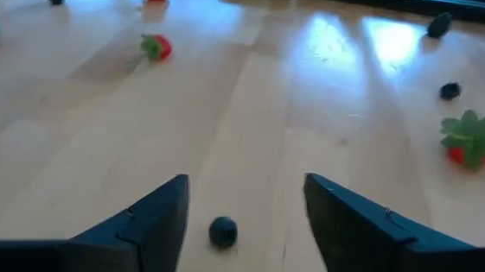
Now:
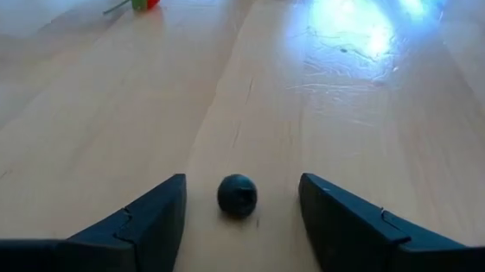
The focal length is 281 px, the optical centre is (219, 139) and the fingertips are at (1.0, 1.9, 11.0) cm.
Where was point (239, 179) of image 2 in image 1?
[225, 221]
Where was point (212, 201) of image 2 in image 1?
[204, 234]
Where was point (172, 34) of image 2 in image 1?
[180, 83]
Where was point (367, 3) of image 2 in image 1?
[346, 64]
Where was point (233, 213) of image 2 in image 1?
[220, 245]
